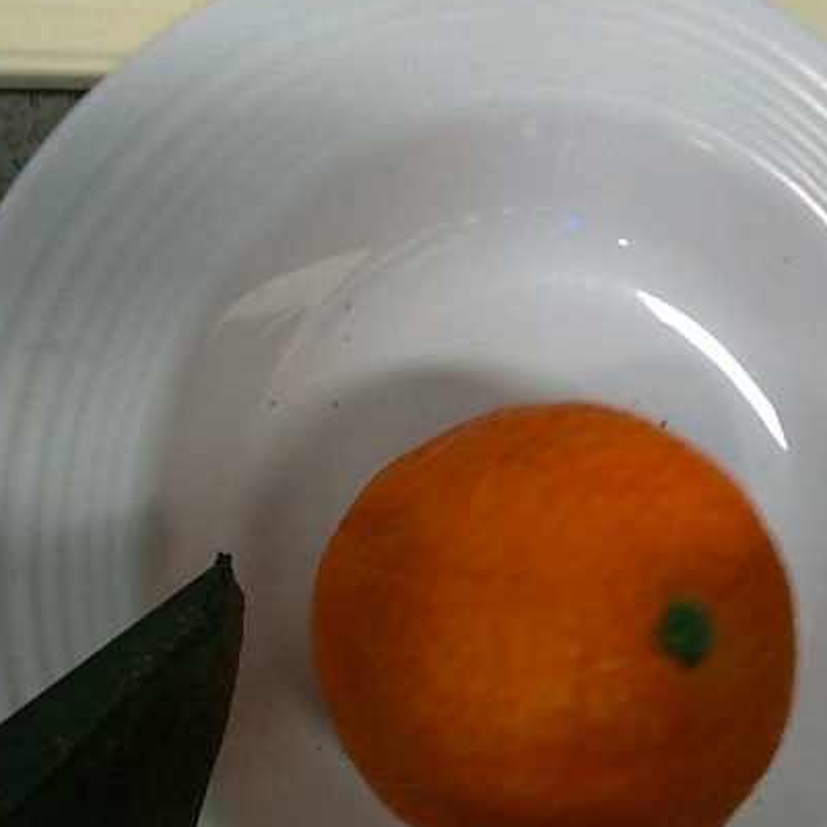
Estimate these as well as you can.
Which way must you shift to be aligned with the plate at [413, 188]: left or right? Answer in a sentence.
Relative to the gripper, the plate at [413, 188] is on the left.
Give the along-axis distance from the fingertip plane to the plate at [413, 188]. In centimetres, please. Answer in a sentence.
Along the tool axis, the plate at [413, 188] sits beyond the tool tip by 7.4 centimetres.
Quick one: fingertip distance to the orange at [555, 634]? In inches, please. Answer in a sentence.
The distance separating the orange at [555, 634] from the fingertips is 0.4 inches.
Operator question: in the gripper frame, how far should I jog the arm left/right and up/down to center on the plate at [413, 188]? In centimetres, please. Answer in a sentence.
In the gripper frame, pointing the fingers straight at the plate at [413, 188] calls for a shift of 2.6 centimetres to the left and 3.3 centimetres up.
